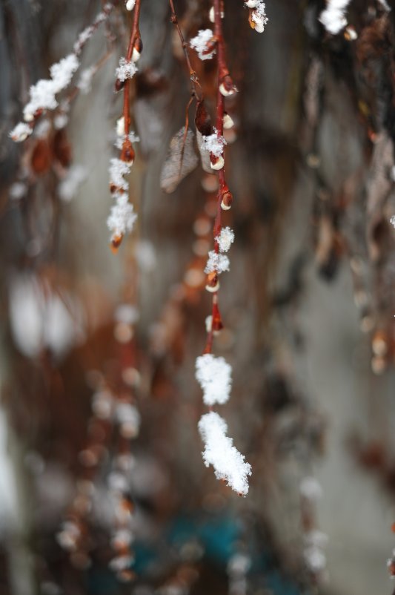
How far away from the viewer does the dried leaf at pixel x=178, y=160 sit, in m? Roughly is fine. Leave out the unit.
0.33

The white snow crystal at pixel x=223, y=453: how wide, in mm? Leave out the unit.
12

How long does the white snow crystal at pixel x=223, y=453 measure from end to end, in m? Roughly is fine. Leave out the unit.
0.03

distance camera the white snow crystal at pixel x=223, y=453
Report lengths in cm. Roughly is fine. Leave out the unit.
30

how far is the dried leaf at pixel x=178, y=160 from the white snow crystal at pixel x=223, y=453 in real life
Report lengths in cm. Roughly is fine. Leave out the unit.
11

